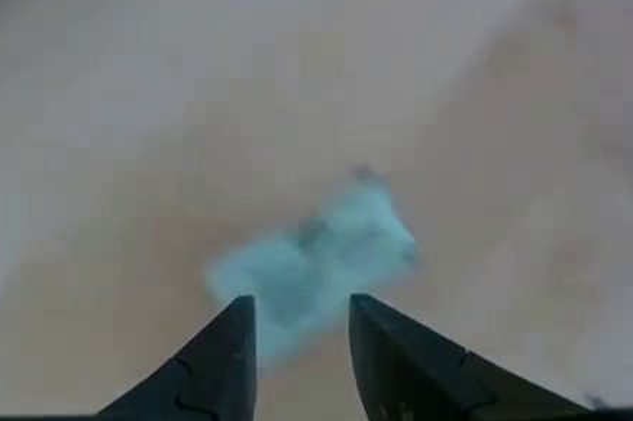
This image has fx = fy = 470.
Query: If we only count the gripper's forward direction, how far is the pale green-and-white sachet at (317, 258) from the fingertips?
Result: 27 millimetres
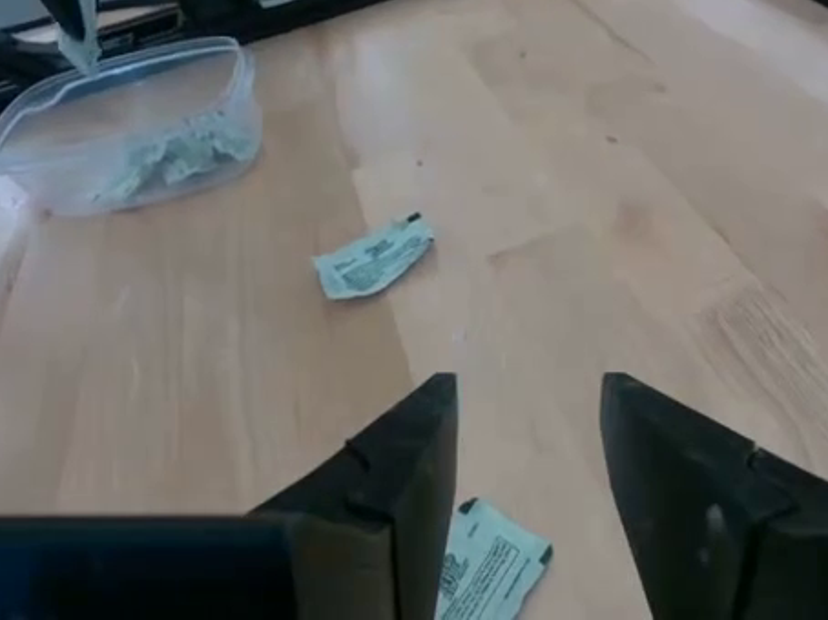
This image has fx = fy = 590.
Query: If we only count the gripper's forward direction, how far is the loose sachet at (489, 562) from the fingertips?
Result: 44 millimetres
